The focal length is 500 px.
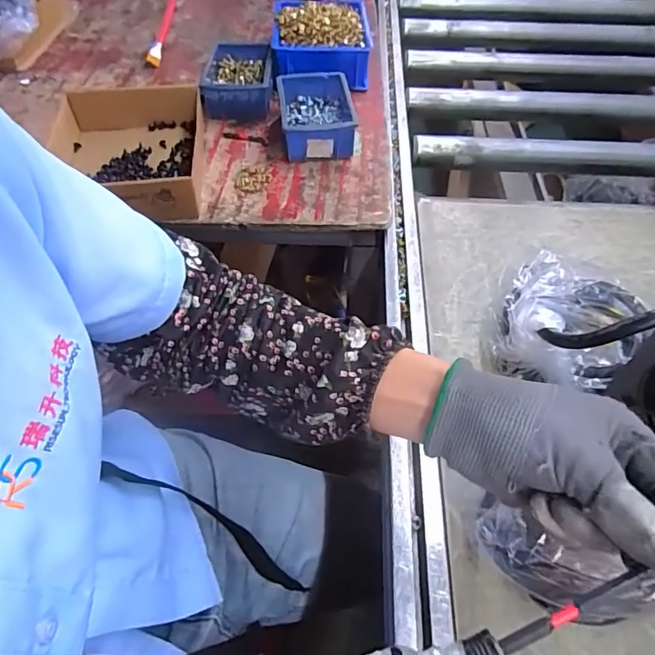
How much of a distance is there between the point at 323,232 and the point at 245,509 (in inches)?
12.48

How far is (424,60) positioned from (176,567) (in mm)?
940

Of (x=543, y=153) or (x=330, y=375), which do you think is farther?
(x=543, y=153)

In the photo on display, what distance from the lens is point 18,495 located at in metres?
0.23

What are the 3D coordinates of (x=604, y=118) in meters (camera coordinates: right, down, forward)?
(0.473, -0.359, 0.837)

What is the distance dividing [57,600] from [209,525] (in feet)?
0.75

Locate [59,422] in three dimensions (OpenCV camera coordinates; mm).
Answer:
(-132, 46, 248)

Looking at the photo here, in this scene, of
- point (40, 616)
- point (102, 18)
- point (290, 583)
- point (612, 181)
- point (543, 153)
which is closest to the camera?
point (40, 616)

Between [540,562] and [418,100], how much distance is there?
0.76 meters

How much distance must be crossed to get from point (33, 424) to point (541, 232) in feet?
1.87

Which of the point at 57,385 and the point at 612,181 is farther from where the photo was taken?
the point at 612,181

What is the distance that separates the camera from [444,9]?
112.2 centimetres

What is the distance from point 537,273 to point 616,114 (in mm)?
567

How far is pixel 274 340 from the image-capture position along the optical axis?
0.34 metres

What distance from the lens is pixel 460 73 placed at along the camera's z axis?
95.1cm

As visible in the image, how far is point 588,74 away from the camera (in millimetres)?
944

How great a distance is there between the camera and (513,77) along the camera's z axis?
95.3 cm

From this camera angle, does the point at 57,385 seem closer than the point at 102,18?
Yes

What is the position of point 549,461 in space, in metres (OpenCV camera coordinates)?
(0.105, 0.063, 0.239)

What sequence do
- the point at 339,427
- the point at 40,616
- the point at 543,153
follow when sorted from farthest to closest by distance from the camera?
the point at 543,153, the point at 339,427, the point at 40,616

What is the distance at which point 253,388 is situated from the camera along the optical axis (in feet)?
1.18

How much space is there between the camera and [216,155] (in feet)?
2.16

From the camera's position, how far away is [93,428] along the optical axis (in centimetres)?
27.3
